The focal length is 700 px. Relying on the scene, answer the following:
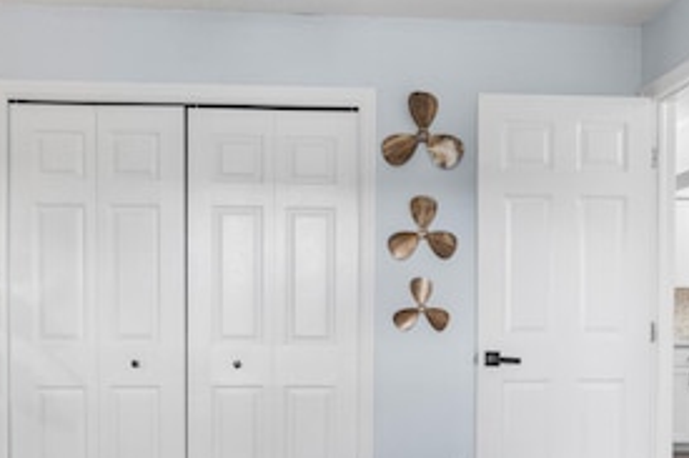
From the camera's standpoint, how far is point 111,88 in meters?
3.27

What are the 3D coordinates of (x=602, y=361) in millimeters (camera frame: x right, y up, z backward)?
(1175, -614, -3132)

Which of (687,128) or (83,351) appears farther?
(687,128)

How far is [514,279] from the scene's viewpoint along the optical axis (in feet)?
10.4

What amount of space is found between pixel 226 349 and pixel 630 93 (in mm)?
2281

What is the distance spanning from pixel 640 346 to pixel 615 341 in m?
0.12

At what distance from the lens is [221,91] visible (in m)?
3.29

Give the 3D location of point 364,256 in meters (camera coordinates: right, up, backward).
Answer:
(0.09, -0.14, -3.24)

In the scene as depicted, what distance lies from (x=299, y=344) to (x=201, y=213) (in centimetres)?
75

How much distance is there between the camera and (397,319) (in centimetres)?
318

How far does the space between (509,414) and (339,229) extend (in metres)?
1.15

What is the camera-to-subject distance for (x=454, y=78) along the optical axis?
341 centimetres

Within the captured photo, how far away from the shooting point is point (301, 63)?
335 centimetres

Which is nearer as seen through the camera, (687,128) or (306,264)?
(306,264)

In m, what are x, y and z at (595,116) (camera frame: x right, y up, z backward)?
(1.14, 0.49, -3.28)

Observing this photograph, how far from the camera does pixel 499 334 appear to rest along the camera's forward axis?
10.3ft

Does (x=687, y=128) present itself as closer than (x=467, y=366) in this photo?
No

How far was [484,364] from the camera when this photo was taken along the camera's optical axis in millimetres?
3118

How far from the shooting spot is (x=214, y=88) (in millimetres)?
3293

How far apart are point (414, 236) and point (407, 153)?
378mm

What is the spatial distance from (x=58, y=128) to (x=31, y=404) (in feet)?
4.13
